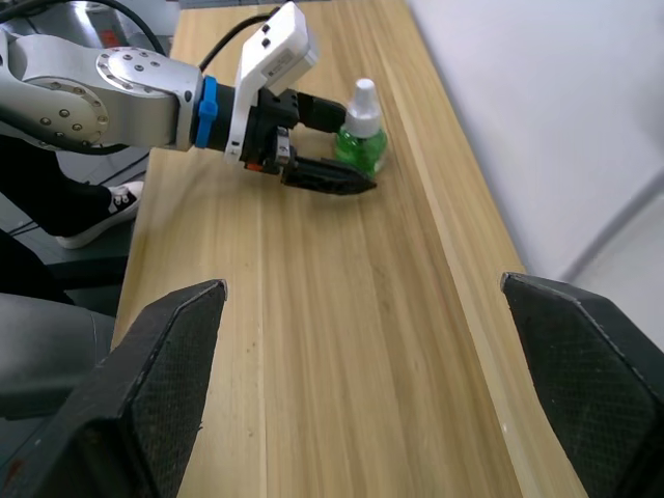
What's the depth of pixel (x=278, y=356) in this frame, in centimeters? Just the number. 25.4
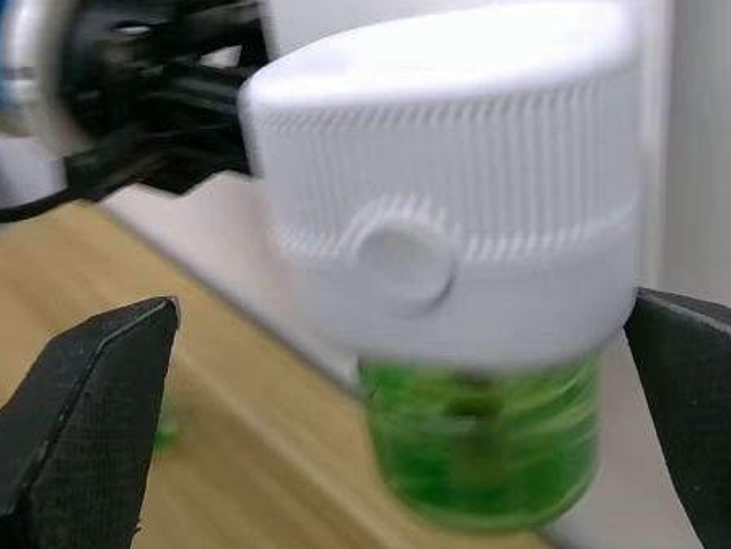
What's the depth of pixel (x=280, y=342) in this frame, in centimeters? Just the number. 43.8
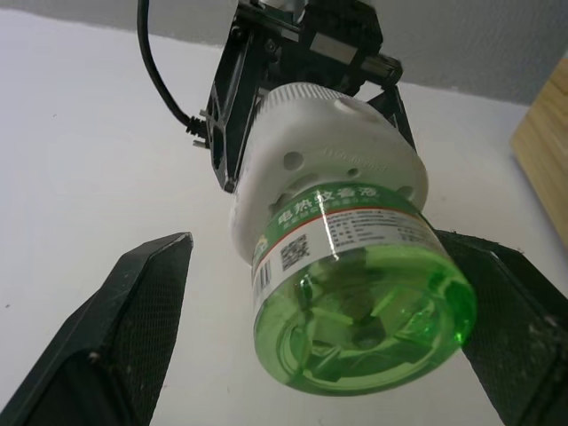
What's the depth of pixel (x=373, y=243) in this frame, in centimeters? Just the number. 6.7
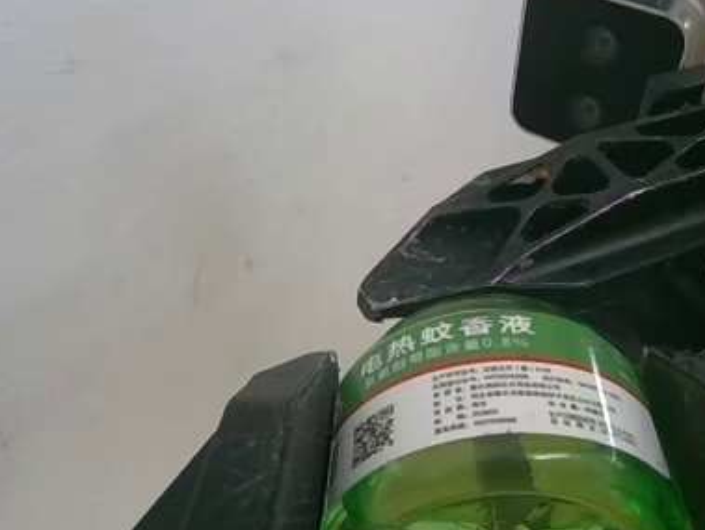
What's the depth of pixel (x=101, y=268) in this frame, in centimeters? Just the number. 20.5
